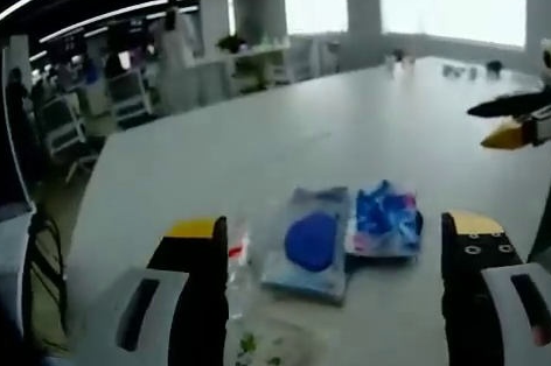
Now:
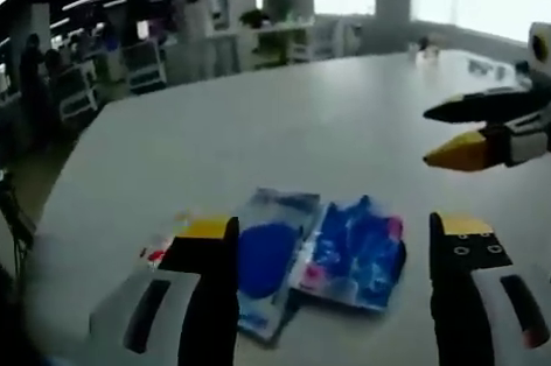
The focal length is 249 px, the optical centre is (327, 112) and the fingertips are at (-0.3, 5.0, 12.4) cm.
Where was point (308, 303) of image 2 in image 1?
[360, 265]
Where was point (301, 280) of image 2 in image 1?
[354, 246]
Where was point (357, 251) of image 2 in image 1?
[389, 219]
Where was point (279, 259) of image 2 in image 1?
[328, 238]
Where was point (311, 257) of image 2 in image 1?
[355, 229]
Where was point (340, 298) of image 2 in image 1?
[385, 253]
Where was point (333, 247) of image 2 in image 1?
[369, 220]
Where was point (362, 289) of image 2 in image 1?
[400, 243]
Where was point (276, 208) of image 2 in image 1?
[314, 202]
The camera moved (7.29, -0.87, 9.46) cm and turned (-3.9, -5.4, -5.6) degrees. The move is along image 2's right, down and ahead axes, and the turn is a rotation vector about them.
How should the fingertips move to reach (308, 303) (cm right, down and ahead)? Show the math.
Match in image 1: (360, 265)
Lens distortion: too large to triangulate
Depth ~ 20.9 cm
Right of the camera ~ -2.0 cm
Down from the camera ~ 20.6 cm
From the fingertips = (right, down, depth) - fingertips = (-2.0, 20.6, 20.9) - (-0.3, 5.0, 12.4) = (-1.7, 15.6, 8.5) cm
Is that point where the fingertips would close? no
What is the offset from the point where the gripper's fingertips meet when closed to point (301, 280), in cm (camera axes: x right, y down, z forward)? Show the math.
Match in image 1: (354, 246)
Lens distortion: too large to triangulate
Depth ~ 20.8 cm
Right of the camera ~ -2.6 cm
Down from the camera ~ 16.9 cm
From the fingertips = (right, down, depth) - fingertips = (-2.6, 16.9, 20.8) - (-0.3, 5.0, 12.4) = (-2.3, 11.9, 8.4) cm
Is that point where the fingertips would close? no
